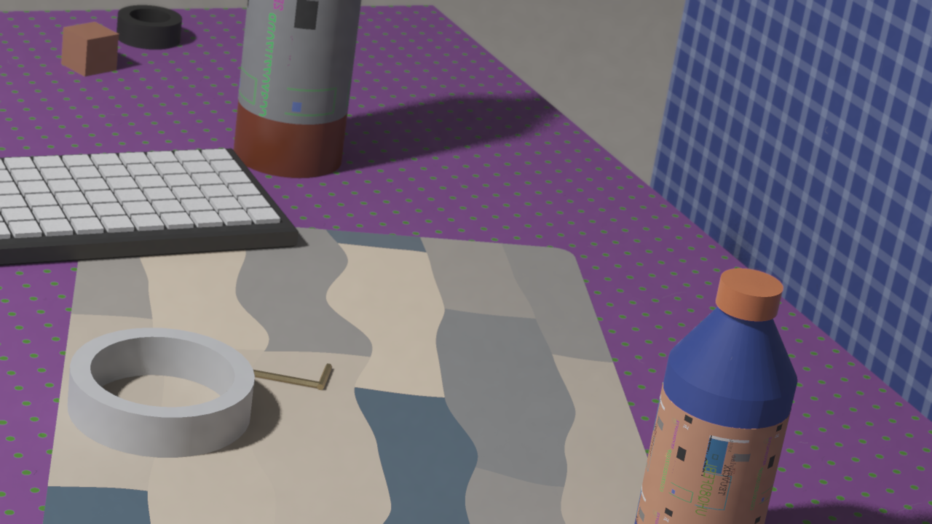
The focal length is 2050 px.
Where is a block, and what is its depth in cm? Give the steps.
Position in the image: (89, 49)
Opposite edges: (62, 47), (117, 50)
Apparent span = √((117 - 62)² + (50 - 47)²) = 55 px
Real span ≈ 4.1 cm
Depth = focal length × real span / apparent span = 2050 × 4.1 / 55 = 152.8 cm
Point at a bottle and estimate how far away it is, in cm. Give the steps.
Position in the image: (721, 412)
Opposite edges: (662, 390), (789, 416)
Apparent span = √((789 - 662)² + (416 - 390)²) = 130 px
Real span ≈ 6.2 cm
Depth = focal length × real span / apparent span = 2050 × 6.2 / 130 = 97.8 cm
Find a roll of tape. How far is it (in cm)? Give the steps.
Position in the image: (156, 422)
Opposite edges: (69, 383), (251, 401)
Apparent span = √((251 - 69)² + (401 - 383)²) = 183 px
Real span ≈ 9.5 cm
Depth = focal length × real span / apparent span = 2050 × 9.5 / 183 = 106.4 cm
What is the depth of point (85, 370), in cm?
107.1
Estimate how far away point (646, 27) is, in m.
3.895
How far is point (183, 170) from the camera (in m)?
1.340
